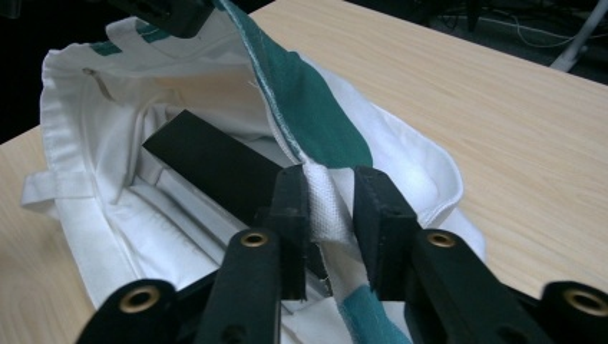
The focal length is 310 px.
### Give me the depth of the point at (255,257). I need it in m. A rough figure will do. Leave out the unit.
0.06

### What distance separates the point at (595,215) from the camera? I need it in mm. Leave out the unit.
246

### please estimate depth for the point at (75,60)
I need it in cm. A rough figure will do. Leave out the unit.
22

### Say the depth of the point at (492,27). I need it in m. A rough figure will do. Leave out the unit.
1.58

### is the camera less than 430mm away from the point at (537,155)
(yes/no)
Yes

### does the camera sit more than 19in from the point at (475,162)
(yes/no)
No

